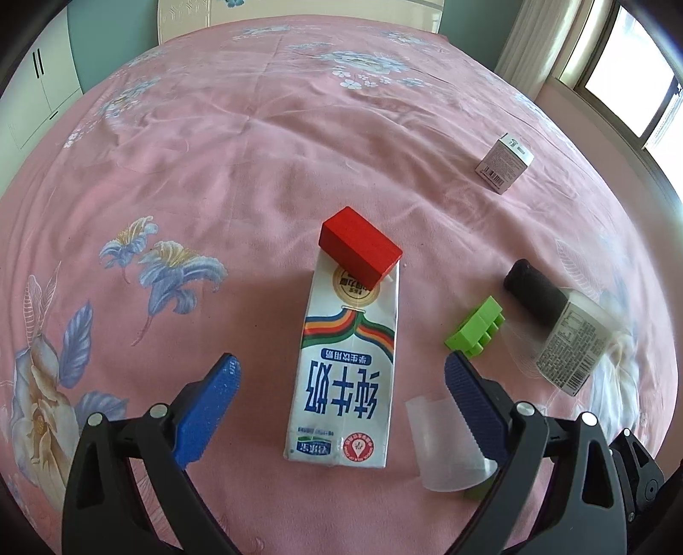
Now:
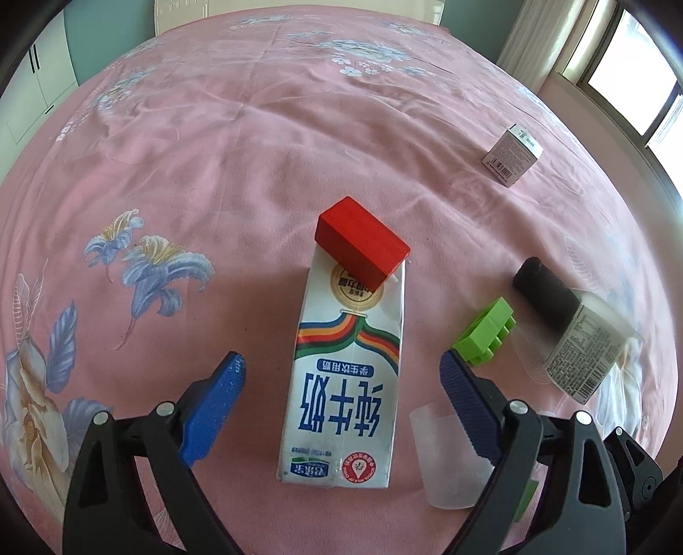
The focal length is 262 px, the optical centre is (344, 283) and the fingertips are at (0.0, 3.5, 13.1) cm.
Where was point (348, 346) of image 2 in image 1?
[348, 337]
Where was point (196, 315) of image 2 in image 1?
[210, 313]
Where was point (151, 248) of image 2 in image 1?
[167, 252]
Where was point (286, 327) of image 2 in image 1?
[292, 323]
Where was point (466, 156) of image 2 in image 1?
[460, 166]
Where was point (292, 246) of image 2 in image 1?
[298, 251]
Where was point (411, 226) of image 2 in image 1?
[406, 232]
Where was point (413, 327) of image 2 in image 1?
[408, 324]
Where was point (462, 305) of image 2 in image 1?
[455, 305]
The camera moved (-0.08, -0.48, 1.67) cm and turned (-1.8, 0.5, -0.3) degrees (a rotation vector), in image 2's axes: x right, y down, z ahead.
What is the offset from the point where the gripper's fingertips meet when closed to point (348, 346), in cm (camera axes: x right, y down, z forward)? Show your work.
Match in image 1: (348, 337)
Lens distortion: small
With the camera's turn undone = (348, 337) rotated by (1.8, -0.5, 0.3) degrees = (345, 328)
Shift in y = 328 - 346 = -18 px
Pixels from centre = 328 - 283 = 45 px
Depth = (focal length × move down - pixels from centre × move ahead) / shift = (262 × (-0.48) - 45 × 1.67) / (-18) = (-125.76 - 75.15) / (-18) = -200.91 / (-18) = 11.2 cm
Right of the camera = (x - centre x) × depth / focal length = (348 - 344) × 11.2 / 262 = 0.2 cm
Down from the camera = (y - centre y) × depth / focal length = (346 - 283) × 11.2 / 262 = 2.7 cm
From the fingertips = (right, down, depth) - fingertips = (0.2, 2.7, 11.2) - (0.0, 3.5, 13.1) = (0.2, -0.8, -1.9) cm
Would closing now pinch that exact spot? maybe
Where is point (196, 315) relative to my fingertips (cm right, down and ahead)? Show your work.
Match in image 1: (210, 313)
Lens distortion: too large to triangulate
Depth ≈ 13.6 cm
Right of the camera ≈ -8.8 cm
Down from the camera ≈ 1.9 cm
From the fingertips = (right, down, depth) - fingertips = (-8.8, 1.9, 13.6) - (0.0, 3.5, 13.1) = (-8.8, -1.6, 0.5) cm
Would closing now pinch that exact spot? no
